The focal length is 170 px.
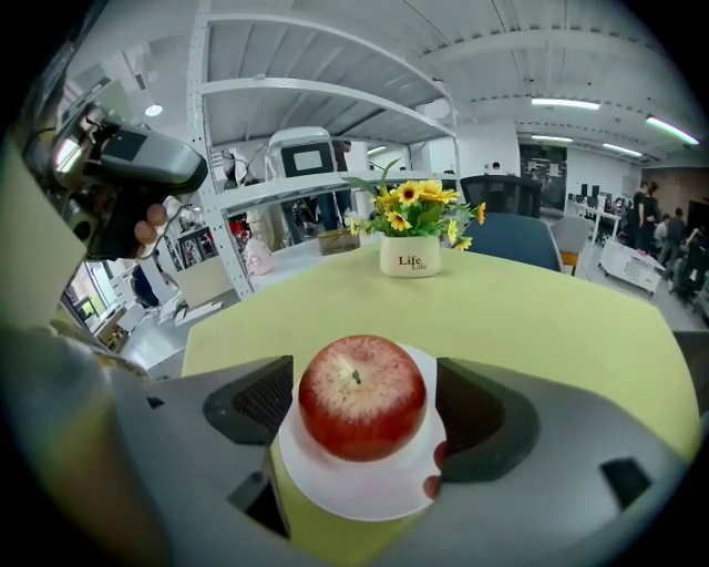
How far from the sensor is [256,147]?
904 mm

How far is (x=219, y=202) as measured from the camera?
1.364ft

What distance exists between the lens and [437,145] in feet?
13.12

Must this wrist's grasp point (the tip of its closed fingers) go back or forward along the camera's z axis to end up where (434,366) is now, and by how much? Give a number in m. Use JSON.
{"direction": "forward", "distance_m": 0.034}

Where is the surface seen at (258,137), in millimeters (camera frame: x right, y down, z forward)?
(-636, -900, 784)

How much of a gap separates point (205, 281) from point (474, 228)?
2.33 metres

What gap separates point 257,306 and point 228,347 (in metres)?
0.11

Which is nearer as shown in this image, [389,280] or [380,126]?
[389,280]

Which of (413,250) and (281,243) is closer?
(413,250)

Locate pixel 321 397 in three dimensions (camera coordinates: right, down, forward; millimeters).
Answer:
(-16, 51, 62)

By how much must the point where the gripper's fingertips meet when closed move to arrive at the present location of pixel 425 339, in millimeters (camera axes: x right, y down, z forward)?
(85, 17, 74)

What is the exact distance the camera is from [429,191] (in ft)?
0.88

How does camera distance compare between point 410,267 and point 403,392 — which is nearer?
point 403,392

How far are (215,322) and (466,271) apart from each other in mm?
511

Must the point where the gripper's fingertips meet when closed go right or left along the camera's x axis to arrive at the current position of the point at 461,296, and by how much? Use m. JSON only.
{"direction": "right", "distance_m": 0.166}

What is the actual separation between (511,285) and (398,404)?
0.996ft

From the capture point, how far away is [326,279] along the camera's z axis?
0.36 meters

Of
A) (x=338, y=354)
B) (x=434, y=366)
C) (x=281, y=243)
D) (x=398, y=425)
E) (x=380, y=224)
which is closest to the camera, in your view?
(x=398, y=425)

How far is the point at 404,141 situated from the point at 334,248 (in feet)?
5.02

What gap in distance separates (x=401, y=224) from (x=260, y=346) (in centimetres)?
27.0

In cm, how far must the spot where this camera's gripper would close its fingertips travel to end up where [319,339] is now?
11.5

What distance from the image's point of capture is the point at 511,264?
0.29 metres

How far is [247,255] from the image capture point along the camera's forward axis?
0.68 m

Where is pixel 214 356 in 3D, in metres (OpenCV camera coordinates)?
(-0.220, 0.118, 0.196)

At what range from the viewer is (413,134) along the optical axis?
119.8cm

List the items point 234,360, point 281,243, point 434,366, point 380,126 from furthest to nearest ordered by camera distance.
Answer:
point 281,243 > point 380,126 > point 234,360 > point 434,366

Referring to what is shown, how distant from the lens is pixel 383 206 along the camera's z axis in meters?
0.28
